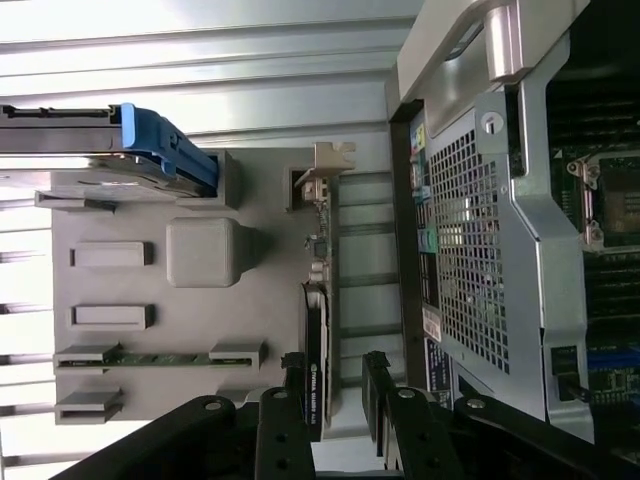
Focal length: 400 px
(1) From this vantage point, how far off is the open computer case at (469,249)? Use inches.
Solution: 7.9 in
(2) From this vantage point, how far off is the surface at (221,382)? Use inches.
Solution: 11.9 in
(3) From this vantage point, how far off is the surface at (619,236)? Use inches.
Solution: 11.5 in
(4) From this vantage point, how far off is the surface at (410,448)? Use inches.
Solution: 3.2 in
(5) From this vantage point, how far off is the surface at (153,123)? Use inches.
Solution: 5.9 in
